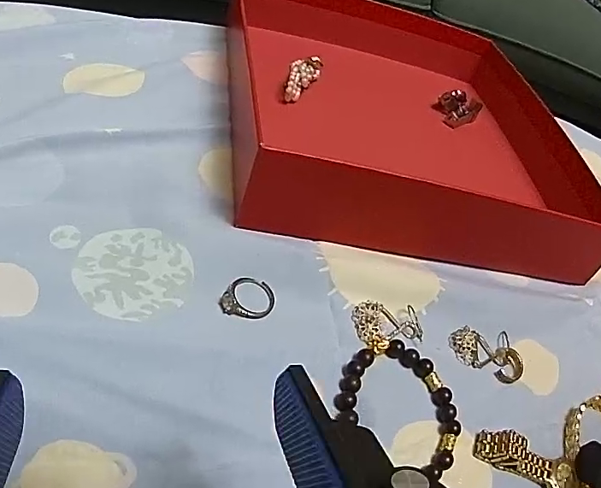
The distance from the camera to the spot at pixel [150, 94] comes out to 305 millimeters.
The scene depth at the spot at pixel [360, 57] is 427 millimeters.
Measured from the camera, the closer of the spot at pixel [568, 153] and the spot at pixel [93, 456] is the spot at pixel [93, 456].
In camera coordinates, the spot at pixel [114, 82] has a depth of 304 millimeters.
